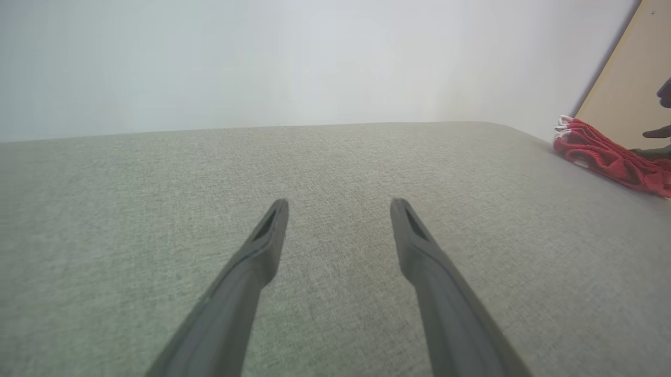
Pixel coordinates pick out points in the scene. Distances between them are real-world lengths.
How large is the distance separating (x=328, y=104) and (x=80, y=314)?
0.499m

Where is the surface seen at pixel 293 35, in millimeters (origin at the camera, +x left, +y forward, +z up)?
(70, 420, 277)

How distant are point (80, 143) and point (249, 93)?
0.917 ft

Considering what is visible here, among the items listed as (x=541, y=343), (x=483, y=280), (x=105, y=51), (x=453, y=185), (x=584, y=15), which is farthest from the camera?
(x=584, y=15)

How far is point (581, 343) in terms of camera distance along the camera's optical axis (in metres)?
0.121

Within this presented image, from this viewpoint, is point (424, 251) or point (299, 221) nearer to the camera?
point (424, 251)

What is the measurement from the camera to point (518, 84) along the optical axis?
754 mm

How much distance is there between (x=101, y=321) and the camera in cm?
9.1

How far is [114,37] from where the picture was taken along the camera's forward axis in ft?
1.042

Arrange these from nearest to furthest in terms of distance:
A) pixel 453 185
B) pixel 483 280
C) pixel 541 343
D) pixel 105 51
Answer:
pixel 541 343, pixel 483 280, pixel 453 185, pixel 105 51

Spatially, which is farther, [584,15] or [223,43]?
[584,15]

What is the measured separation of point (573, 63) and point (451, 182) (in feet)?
3.400

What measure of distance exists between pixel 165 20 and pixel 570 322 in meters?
0.522

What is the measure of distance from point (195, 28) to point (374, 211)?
1.275ft

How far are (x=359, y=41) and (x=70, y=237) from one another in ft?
1.682

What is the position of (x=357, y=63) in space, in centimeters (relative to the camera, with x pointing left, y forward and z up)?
(-4.4, 49.8, 27.2)

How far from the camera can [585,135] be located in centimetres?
35.0

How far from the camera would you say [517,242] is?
6.82 inches

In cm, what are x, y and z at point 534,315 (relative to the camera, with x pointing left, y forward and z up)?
(-10.6, 12.9, -6.2)

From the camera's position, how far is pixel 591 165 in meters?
0.344

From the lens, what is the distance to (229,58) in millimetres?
395

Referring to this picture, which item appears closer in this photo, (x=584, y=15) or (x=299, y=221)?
(x=299, y=221)

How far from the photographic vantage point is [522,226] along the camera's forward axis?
0.191 m
